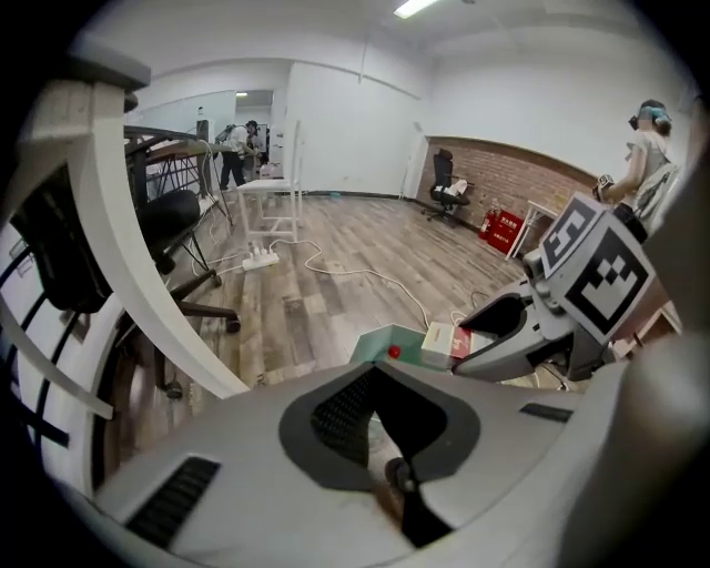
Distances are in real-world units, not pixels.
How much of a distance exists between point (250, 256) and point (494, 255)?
244.0cm

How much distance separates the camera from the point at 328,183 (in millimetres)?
2535

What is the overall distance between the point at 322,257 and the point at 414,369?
3.532 feet

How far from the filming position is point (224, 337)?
0.53 m

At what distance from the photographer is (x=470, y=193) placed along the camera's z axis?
90.07 inches

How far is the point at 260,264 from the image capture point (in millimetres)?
903

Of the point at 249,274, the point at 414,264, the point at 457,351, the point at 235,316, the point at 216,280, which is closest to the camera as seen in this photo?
the point at 457,351

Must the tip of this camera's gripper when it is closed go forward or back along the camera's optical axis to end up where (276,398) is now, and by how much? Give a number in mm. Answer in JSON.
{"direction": "back", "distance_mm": 54}

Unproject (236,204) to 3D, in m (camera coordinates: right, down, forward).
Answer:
(-1.802, -1.017, 1.839)

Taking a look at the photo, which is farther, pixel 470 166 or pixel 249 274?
pixel 470 166

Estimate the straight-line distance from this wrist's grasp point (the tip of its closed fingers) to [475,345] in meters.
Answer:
0.13

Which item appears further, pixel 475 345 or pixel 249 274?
pixel 249 274

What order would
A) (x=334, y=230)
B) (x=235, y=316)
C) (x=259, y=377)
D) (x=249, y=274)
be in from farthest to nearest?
(x=334, y=230), (x=249, y=274), (x=235, y=316), (x=259, y=377)

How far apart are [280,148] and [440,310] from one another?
3.75 m

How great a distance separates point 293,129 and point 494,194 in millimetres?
3073

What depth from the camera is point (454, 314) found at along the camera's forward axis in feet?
2.81

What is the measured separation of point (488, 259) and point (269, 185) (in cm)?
214.4

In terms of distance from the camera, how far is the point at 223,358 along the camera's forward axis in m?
0.47

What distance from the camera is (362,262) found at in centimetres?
112.9

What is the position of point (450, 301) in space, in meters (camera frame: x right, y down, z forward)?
(0.495, 0.136, 0.945)

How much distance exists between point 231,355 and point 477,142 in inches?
141.41

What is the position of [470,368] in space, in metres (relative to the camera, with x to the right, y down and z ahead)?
(0.084, 0.074, 0.115)

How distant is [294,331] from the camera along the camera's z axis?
2.074 feet

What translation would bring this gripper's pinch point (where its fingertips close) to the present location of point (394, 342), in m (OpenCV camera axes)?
(0.060, 0.114, 0.312)

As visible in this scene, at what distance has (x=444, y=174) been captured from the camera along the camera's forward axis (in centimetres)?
201.2

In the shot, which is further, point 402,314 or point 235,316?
point 402,314

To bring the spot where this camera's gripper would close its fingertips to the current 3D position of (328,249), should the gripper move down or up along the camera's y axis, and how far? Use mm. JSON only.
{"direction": "up", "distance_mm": 272}
